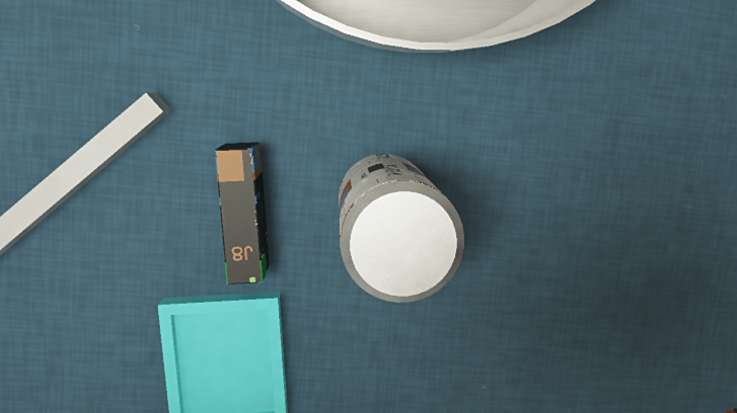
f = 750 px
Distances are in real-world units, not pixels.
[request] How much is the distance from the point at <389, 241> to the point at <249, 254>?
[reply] 4.6 inches
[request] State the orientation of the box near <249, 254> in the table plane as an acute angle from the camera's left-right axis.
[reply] 88°
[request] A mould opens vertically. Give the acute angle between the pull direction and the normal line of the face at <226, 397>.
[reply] 0°
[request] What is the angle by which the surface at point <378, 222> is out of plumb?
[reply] 90°
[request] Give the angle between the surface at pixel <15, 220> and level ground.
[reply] 0°
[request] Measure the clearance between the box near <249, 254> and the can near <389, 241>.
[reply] 1.7 inches
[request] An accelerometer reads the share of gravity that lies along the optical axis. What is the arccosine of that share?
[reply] 10°
